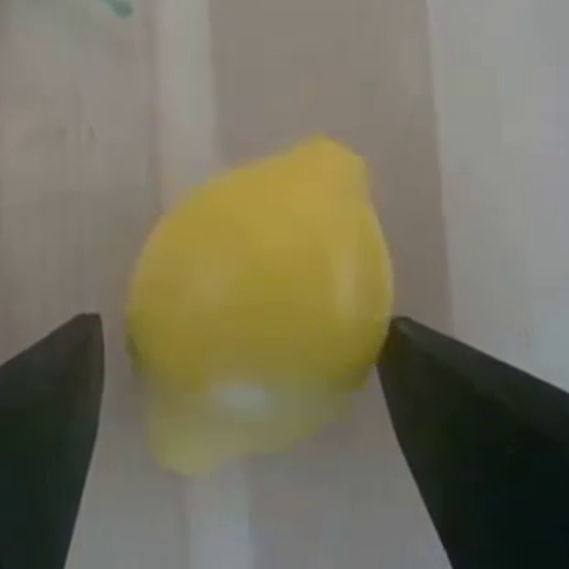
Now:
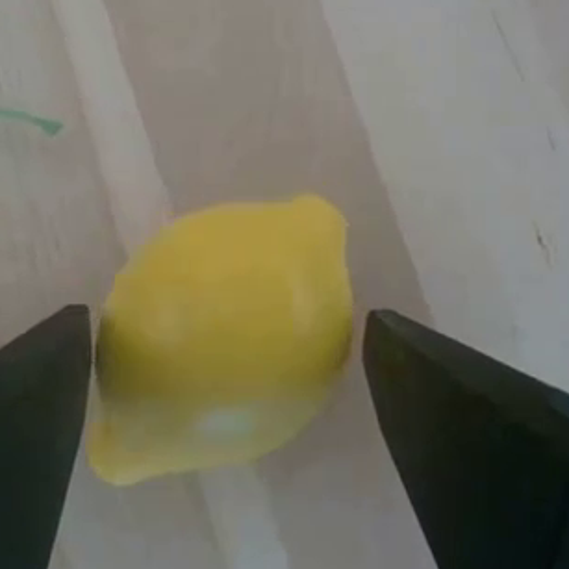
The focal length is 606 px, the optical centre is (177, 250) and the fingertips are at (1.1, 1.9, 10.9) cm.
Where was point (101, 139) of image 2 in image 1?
[167, 39]
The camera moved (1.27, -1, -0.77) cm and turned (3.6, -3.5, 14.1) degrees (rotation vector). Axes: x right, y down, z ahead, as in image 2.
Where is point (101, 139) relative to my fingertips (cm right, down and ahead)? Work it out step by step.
Match in image 1: (167, 39)
Lens distortion: small
Corrected for the turn = (167, 39) rotated by (-3.6, 3.5, -14.1) degrees = (158, 85)
Disparity in x = 158 − 101 = 57 px
Pixels from centre = 158 − 177 = -19 px
Depth = (focal length × move right − pixels from centre × move ahead) / disparity = (606 × 1.27 − (-19) × (-0.77)) / 57 = (769.62 − 14.63) / 57 = 754.99 / 57 = 13.2 cm
Right of the camera = (x − centre x) × depth / focal length = (101 − 177) × 13.2 / 606 = -1.7 cm
Down from the camera = (y − centre y) × depth / focal length = (139 − 250) × 13.2 / 606 = -2.4 cm
Offset = (right, down, depth) − fingertips = (-1.7, -2.4, 13.2) − (1.1, 1.9, 10.9) = (-2.8, -4.3, 2.3) cm
Between the fingers? no
